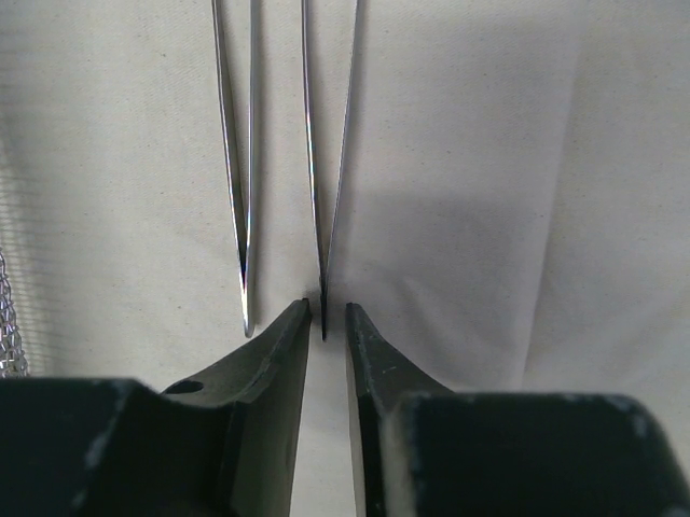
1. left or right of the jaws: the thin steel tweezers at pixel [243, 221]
Going by the photo, left.
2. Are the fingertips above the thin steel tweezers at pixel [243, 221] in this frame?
No.
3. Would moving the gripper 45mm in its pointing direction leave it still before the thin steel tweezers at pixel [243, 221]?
No
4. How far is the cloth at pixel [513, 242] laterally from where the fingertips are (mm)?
About 62mm right.
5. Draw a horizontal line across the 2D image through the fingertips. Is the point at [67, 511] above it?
No.
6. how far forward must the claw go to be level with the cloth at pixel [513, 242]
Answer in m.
The cloth at pixel [513, 242]: 0.013m.
